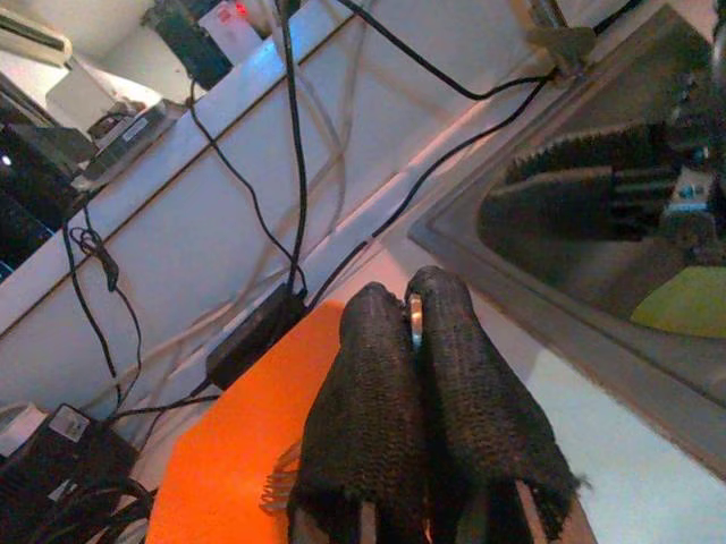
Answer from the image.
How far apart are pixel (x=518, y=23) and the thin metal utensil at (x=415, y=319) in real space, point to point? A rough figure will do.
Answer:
The distance is about 53 cm.
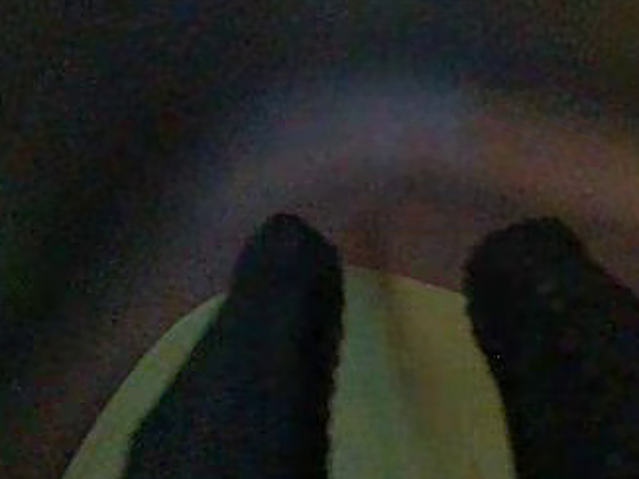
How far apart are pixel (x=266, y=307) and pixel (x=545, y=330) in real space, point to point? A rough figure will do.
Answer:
The distance is about 3 cm.
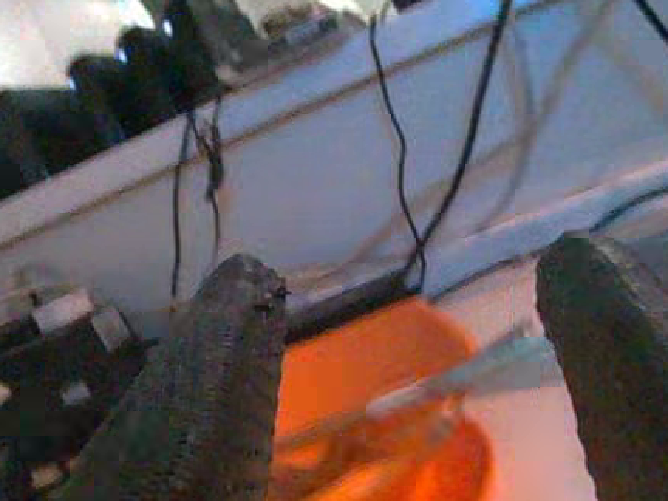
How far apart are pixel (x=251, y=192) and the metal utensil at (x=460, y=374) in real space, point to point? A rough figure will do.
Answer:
The distance is about 37 cm.
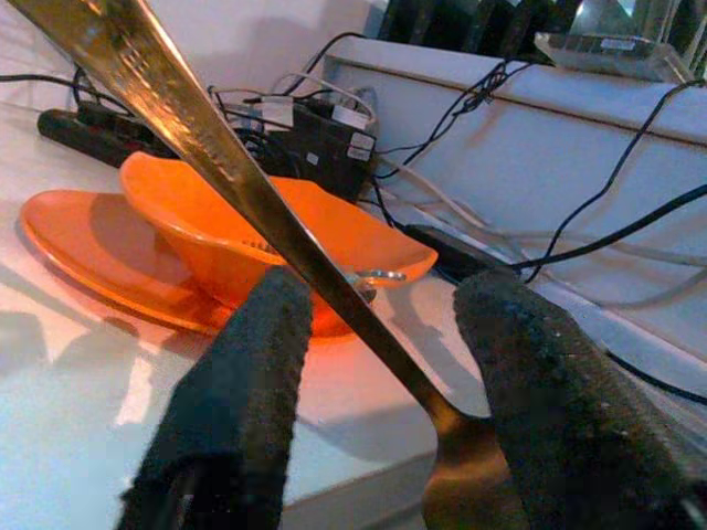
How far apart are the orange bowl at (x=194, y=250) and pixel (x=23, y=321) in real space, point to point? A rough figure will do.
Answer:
The distance is about 8 cm.
